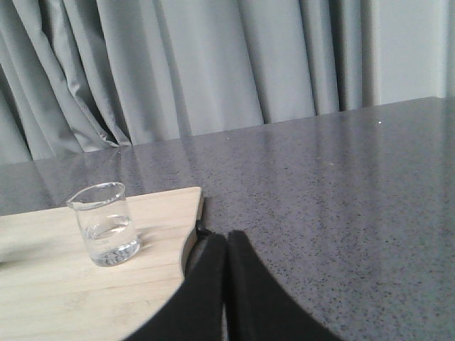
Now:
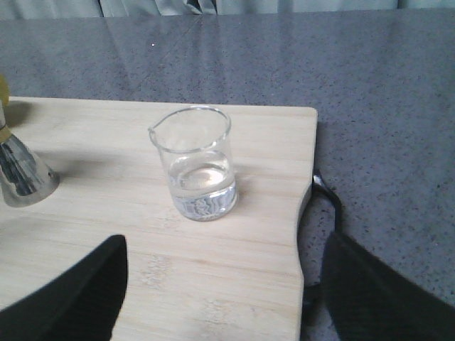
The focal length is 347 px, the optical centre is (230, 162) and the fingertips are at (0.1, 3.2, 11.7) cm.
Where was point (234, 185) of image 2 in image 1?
[136, 237]
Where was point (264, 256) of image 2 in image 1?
[157, 273]
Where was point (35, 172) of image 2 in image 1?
out of view
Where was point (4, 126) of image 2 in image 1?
out of view
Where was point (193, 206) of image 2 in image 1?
[104, 255]
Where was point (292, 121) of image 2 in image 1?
[183, 196]
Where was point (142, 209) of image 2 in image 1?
[66, 269]
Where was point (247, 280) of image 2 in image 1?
[144, 288]
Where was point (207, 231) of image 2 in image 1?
[116, 270]
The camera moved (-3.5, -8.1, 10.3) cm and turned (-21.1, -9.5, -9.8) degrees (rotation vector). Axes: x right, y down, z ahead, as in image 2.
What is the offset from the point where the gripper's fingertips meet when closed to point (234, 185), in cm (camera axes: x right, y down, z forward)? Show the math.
Match in image 1: (136, 237)
Lens distortion: small
Without the rotation = (136, 237) rotated by (21.1, 9.5, 9.8) degrees = (196, 96)
Shift in y = 96 - 185 = -89 px
Pixels from centre = 96 - 162 = -66 px
Depth = (focal length * move down - pixels from centre * move ahead) / shift = (347 * (-8.1) - (-66) * 10.3) / (-89) = (-2810.7 - (-679.8)) / (-89) = -2130.9 / (-89) = 23.9 cm
Right of the camera = (x - centre x) * depth / focal length = (234 - 230) * 23.9 / 347 = 0.3 cm
Down from the camera = (y - centre y) * depth / focal length = (185 - 162) * 23.9 / 347 = 1.6 cm
Offset = (right, down, depth) - fingertips = (0.3, 1.6, 23.9) - (0.1, 3.2, 11.7) = (0.2, -1.6, 12.2) cm
Between the fingers? no
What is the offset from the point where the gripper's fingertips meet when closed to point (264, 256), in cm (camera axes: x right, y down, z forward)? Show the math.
Match in image 1: (157, 273)
Lens distortion: small
Without the rotation = (157, 273) rotated by (21.1, 9.5, 9.8) degrees = (212, 133)
Shift in y = 133 - 256 = -123 px
Pixels from centre = 133 - 162 = -29 px
Depth = (focal length * move down - pixels from centre * move ahead) / shift = (347 * (-8.1) - (-29) * 10.3) / (-123) = (-2810.7 - (-298.7)) / (-123) = -2512 / (-123) = 20.4 cm
Right of the camera = (x - centre x) * depth / focal length = (264 - 230) * 20.4 / 347 = 2.0 cm
Down from the camera = (y - centre y) * depth / focal length = (256 - 162) * 20.4 / 347 = 5.5 cm
Offset = (right, down, depth) - fingertips = (2.0, 5.5, 20.4) - (0.1, 3.2, 11.7) = (1.9, 2.3, 8.7) cm
Between the fingers? no
